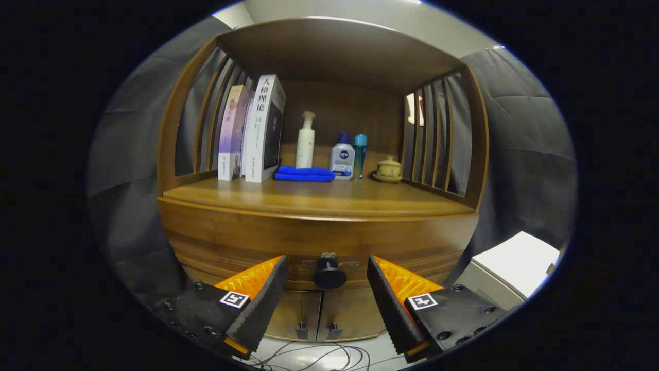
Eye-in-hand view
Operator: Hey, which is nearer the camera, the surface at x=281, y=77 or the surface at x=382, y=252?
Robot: the surface at x=382, y=252
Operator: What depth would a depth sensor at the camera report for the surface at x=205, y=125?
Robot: 0.264 m
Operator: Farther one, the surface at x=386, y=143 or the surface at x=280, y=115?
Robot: the surface at x=386, y=143
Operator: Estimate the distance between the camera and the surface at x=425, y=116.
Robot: 0.379 m
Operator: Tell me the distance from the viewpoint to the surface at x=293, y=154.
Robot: 0.499 m
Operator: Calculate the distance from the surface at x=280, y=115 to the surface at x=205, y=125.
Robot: 0.197 m
